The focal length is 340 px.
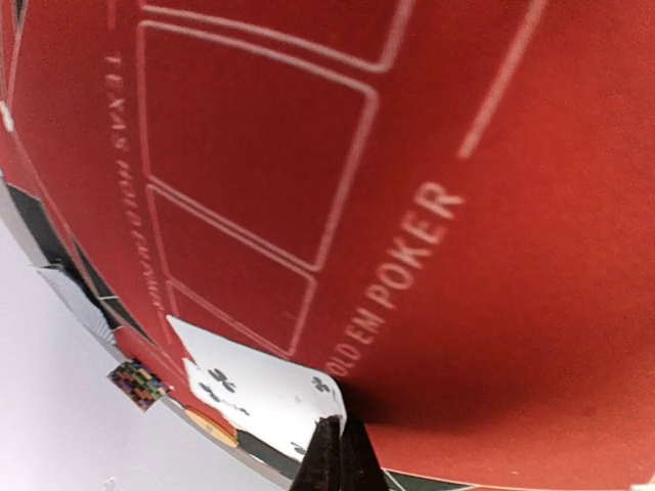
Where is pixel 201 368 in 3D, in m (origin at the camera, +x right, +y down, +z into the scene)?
(-0.060, 0.050, 0.139)

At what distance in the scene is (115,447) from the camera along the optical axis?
32.2 centimetres

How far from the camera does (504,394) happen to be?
61mm

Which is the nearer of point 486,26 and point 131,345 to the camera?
point 486,26

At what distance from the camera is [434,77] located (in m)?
0.034

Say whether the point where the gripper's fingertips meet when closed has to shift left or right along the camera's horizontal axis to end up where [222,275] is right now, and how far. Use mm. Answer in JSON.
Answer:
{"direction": "left", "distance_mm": 28}

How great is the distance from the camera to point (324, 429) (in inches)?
3.23

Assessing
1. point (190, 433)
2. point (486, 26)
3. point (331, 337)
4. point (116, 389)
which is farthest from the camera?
point (190, 433)

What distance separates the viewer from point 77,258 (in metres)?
0.146

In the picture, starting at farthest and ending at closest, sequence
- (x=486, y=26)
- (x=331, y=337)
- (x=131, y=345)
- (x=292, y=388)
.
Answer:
(x=131, y=345), (x=292, y=388), (x=331, y=337), (x=486, y=26)

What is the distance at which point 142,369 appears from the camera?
21.2 centimetres

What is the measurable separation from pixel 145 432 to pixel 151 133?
0.429m

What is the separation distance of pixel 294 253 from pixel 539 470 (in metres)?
0.092

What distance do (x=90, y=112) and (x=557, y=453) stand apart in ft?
0.480

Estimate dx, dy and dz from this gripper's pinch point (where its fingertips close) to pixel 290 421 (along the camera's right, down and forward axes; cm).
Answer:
(-2.0, 1.3, 3.1)

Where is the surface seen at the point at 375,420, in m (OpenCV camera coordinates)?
(0.011, 0.049, 0.093)

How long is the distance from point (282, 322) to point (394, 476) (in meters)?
0.095

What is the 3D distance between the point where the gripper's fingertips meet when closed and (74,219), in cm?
13.1

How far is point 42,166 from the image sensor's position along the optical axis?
0.338 ft

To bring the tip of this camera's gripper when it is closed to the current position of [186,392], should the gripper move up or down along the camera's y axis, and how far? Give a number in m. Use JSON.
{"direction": "down", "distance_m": 0.035}

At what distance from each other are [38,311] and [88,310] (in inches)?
9.87

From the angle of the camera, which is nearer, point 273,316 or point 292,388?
point 273,316

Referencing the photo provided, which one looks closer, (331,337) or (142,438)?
(331,337)

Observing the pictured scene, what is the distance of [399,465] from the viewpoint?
0.367 ft

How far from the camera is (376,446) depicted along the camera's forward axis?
10.7 centimetres

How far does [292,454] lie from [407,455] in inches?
3.43

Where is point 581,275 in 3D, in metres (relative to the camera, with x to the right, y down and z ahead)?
(0.033, 0.003, 0.039)
